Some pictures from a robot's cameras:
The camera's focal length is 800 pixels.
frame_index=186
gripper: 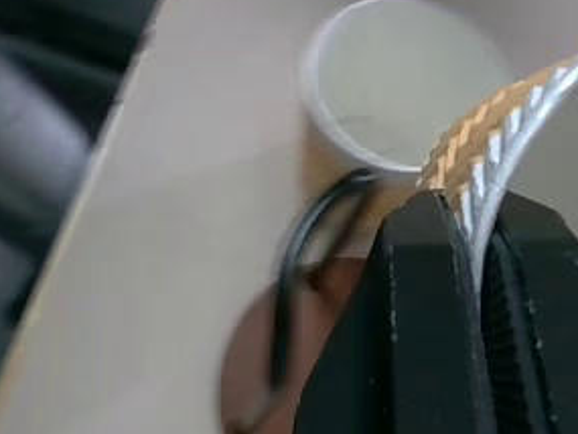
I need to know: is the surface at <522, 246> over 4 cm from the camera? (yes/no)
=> yes
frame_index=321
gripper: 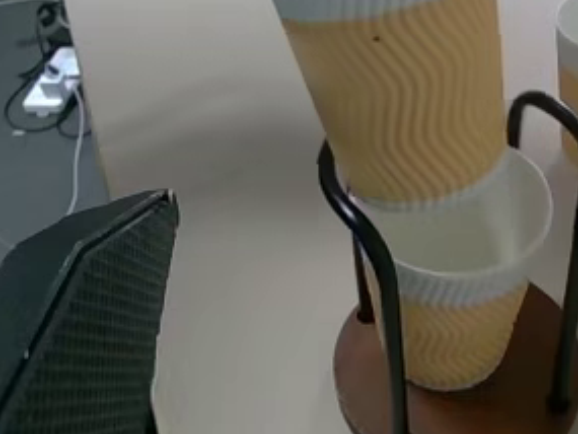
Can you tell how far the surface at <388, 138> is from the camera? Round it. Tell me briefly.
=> Its depth is about 23 cm.
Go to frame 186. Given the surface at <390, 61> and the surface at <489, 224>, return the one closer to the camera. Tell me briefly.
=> The surface at <489, 224>, it seems.
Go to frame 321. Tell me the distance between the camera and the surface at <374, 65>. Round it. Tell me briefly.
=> I'd estimate 22 cm.
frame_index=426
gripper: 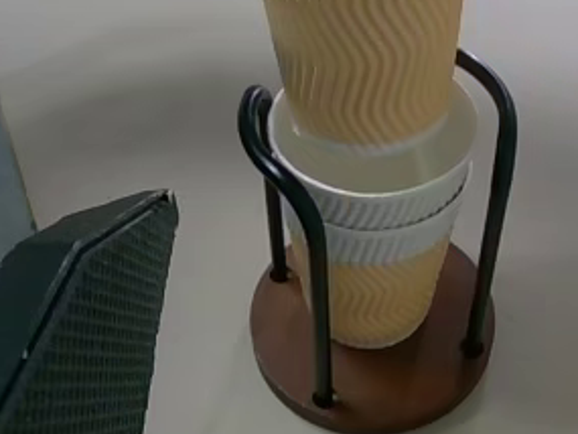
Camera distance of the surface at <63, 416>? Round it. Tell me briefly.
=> The camera is 7 cm from the surface at <63, 416>.
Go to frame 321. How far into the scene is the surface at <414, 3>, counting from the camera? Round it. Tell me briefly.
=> About 20 cm.
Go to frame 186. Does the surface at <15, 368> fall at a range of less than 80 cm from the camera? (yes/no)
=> yes
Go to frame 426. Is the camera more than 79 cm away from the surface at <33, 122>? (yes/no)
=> no
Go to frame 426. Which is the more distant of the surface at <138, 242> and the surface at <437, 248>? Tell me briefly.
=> Looks like the surface at <437, 248>.
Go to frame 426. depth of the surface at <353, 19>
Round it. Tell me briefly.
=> The surface at <353, 19> sits about 21 cm away.
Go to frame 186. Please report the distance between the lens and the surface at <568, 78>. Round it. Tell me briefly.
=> 8 cm from the camera.
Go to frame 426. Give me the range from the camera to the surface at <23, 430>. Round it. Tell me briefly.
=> 7 cm or so.
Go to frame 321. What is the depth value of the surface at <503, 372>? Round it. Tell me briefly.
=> I'd estimate 32 cm.
